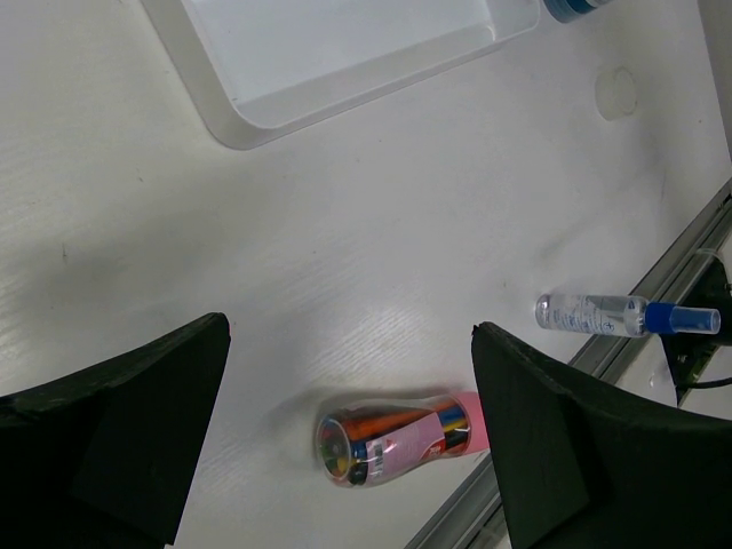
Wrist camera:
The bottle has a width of 3 centimeters.
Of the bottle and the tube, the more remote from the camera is the bottle.
